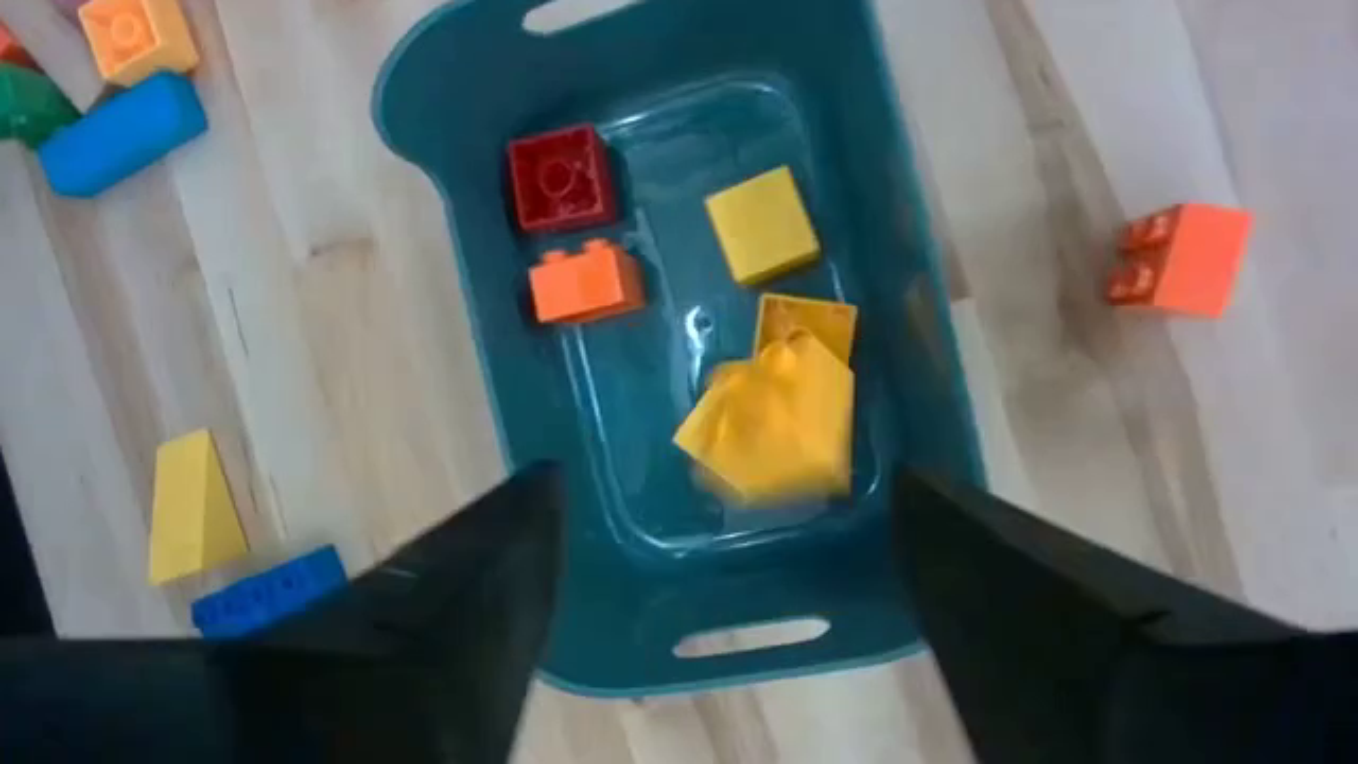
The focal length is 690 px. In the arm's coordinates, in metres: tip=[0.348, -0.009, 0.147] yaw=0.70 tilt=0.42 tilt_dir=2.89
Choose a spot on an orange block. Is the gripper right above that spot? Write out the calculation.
Orange block: pixel (1178, 255)
Going straight down, the gripper lands at: (801, 426)
Gap right in the picture ≈ 0.111 m
Gap up in the picture ≈ 0.054 m
Picture right, in the arm's axes = (cos(yaw), sin(yaw)) = (cos(0.70), sin(0.70)) = (0.765, 0.644)
Picture up, in the arm's axes = (-sin(yaw), cos(yaw)) = (-0.644, 0.765)
Move = gap right × picture right + gap up × picture up = 0.111 × (0.765, 0.644) + 0.054 × (-0.644, 0.765) = (0.050, 0.113) m
New position = tip + move = (0.348, -0.009) + (0.050, 0.113) = (0.398, 0.104) m
Distance to move = √(0.050² + 0.113²) = 0.124 m
Lined up (within 0.02 m)? 0.124 ≥ 0.02, so no
